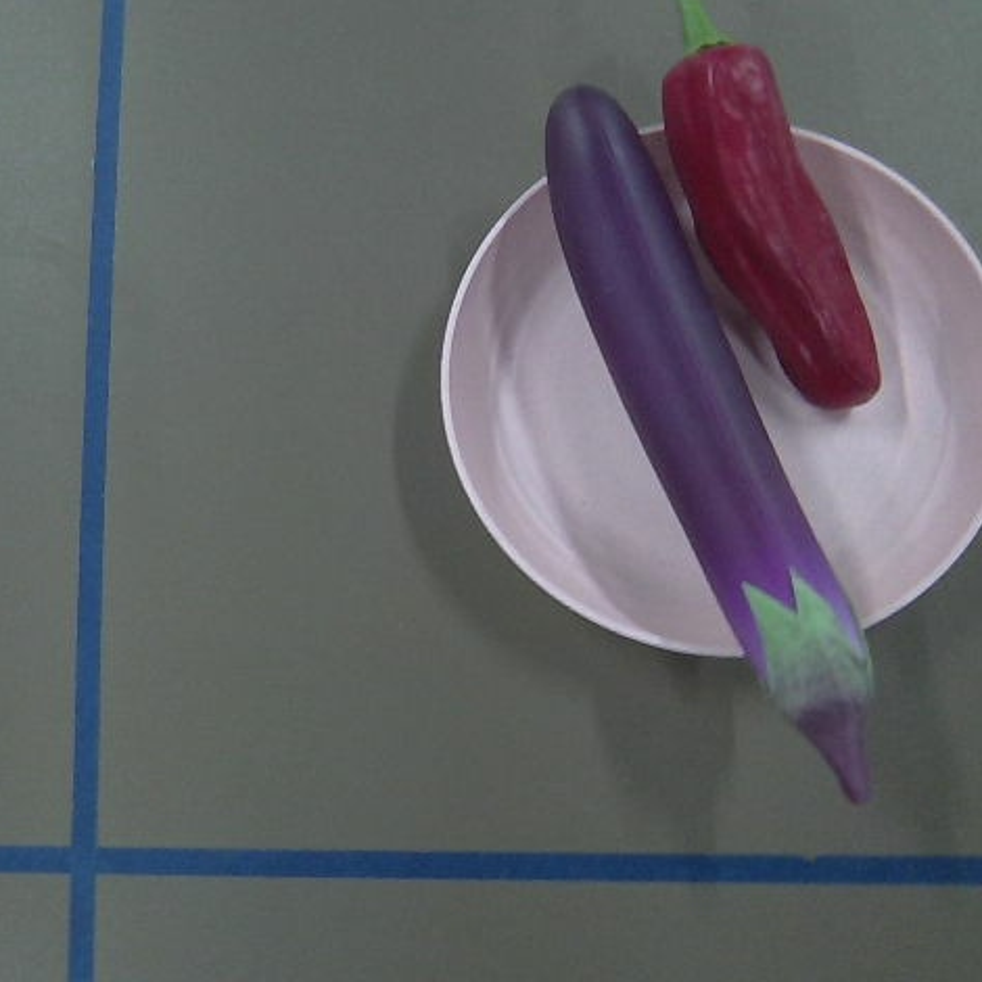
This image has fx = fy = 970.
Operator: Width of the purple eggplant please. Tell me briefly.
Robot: It measures about 3.8 centimetres.
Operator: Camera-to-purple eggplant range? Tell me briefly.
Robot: About 32.8 centimetres.
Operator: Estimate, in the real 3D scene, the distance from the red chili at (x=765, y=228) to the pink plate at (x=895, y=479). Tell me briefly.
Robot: 10.8 centimetres
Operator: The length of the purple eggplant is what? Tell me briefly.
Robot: It's about 25.3 centimetres long.
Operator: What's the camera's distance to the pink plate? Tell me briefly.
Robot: Close to 36.1 centimetres.
